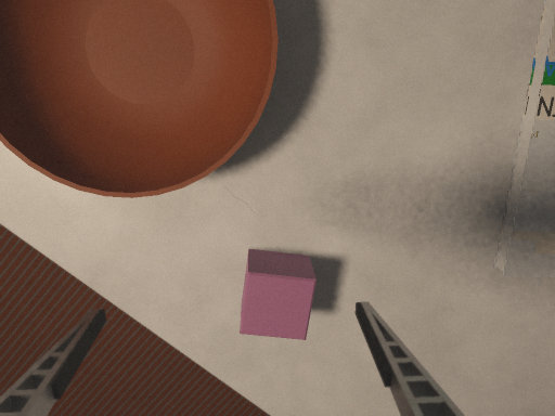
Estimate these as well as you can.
> What is the direct line distance between point <439, 265> and the bowl at pixel <132, 88>, in mm?
Approx. 257 mm
> Find the distance between point <27, 31> and the camera. In mm, please.
Approx. 262 mm
> Quick one: depth of point <439, 265>, in mm?
Approx. 337 mm
> How far is the cube at pixel <276, 295> from me, looking through this camera, in mm?
Approx. 286 mm
